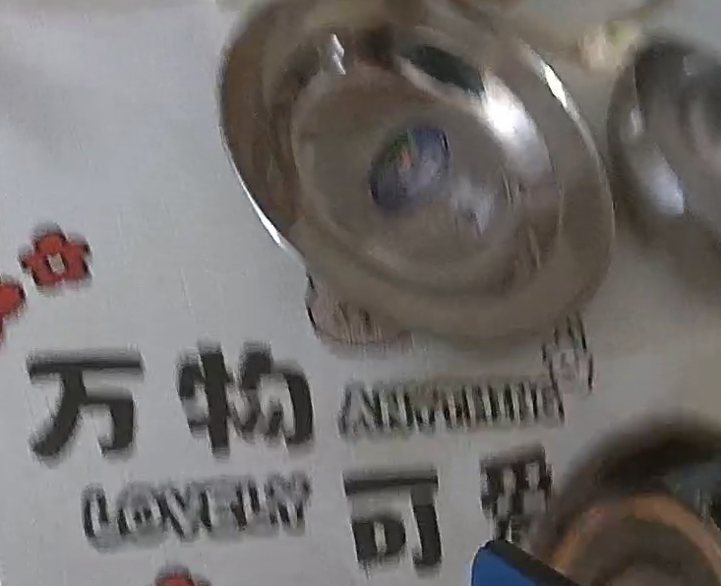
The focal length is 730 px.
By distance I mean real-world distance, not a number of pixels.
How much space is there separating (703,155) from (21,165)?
12.06 inches

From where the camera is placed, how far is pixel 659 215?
29.9 centimetres

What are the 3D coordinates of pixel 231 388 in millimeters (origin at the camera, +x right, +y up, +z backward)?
(-41, -31, -229)

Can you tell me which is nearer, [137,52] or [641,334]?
[137,52]

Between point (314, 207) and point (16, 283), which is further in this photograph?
point (314, 207)

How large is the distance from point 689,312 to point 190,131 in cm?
23.6

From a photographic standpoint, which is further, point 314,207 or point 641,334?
point 641,334

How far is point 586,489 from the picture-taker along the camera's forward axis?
0.225 m

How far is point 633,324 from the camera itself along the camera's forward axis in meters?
0.305

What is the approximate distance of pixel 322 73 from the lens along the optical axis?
0.286 m

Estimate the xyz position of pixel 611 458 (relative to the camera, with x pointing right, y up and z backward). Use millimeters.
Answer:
(86, -53, -232)

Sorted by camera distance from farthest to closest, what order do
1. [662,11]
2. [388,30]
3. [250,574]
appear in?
[662,11] > [388,30] > [250,574]

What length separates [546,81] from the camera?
31.9 cm

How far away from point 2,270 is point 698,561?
27.9 cm

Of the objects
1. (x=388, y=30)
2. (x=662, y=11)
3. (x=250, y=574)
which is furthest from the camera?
(x=662, y=11)

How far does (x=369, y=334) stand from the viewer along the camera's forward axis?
255 millimetres

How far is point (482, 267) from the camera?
28.1 centimetres

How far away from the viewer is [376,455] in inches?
9.38

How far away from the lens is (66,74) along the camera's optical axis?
0.837 ft

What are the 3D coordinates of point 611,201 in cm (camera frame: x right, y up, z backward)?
(10.7, 4.1, -29.9)

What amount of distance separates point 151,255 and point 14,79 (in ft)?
0.301

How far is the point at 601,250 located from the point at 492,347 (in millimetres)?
64

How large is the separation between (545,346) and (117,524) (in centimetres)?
17.3
